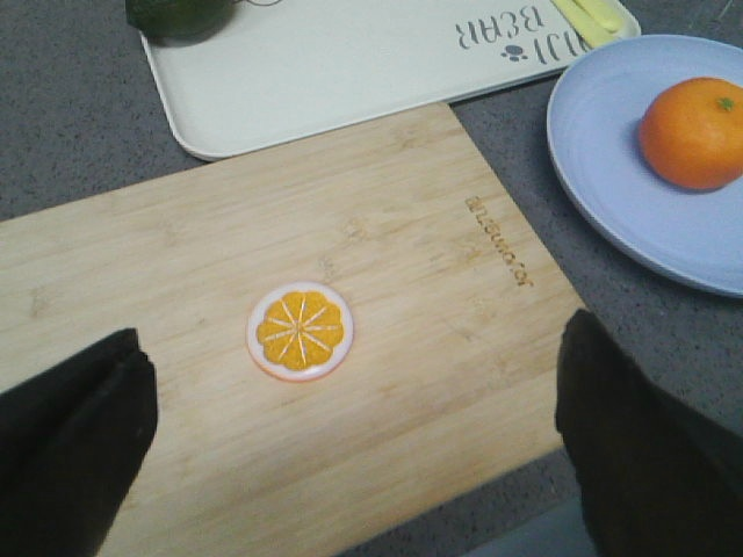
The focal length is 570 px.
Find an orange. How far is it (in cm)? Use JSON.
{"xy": [690, 130], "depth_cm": 35.4}
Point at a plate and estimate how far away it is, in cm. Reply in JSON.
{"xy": [682, 232], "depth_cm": 36.8}
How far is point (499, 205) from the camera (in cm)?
36.0
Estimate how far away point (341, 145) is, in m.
0.381
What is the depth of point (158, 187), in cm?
35.2
